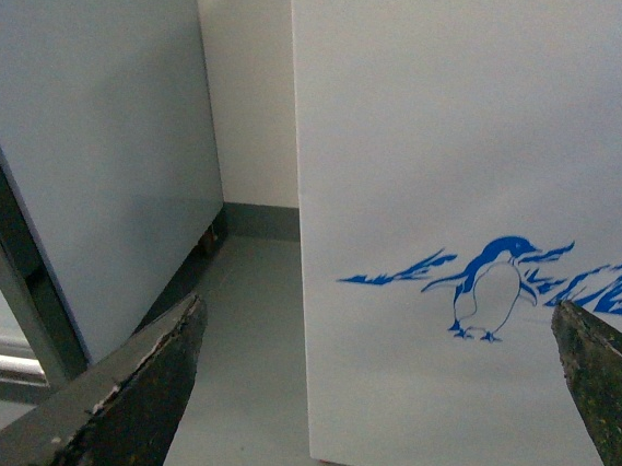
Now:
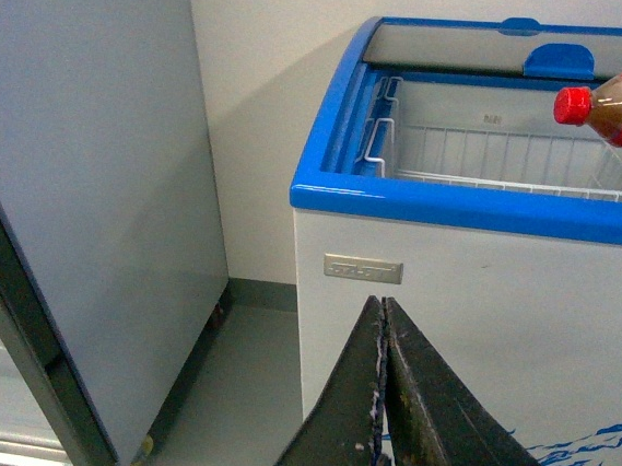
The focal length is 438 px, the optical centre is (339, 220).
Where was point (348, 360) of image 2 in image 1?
on the gripper
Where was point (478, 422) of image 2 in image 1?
on the gripper
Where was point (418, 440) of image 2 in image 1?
on the gripper
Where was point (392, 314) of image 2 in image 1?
on the gripper
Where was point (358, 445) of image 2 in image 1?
on the gripper
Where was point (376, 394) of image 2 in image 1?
on the gripper
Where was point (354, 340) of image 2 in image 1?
on the gripper
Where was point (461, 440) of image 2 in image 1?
on the gripper
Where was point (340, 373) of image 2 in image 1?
on the gripper
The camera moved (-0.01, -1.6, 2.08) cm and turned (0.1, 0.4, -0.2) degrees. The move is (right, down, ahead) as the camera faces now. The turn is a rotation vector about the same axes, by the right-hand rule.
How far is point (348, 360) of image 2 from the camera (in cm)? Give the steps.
In image 1: it moves with the camera, so can't triangulate
Estimated depth ≈ 7.6 cm
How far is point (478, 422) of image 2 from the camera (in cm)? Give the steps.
In image 1: it moves with the camera, so can't triangulate
Estimated depth ≈ 6.4 cm
